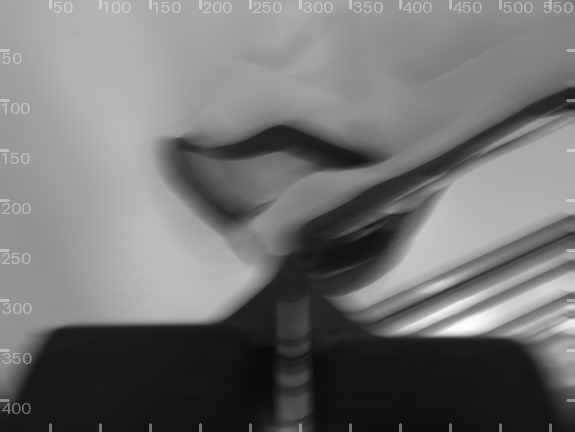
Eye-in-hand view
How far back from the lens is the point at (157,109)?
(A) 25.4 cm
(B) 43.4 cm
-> A
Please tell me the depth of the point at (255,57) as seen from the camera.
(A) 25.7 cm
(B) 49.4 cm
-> A
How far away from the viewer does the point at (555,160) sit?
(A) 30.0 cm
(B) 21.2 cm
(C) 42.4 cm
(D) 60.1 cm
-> A
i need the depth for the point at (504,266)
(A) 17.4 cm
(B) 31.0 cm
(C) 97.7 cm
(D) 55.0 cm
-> B
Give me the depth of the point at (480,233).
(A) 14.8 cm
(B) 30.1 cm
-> B
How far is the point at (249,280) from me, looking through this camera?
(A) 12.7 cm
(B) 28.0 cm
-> B
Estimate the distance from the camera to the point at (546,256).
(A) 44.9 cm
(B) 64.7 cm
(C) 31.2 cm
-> C
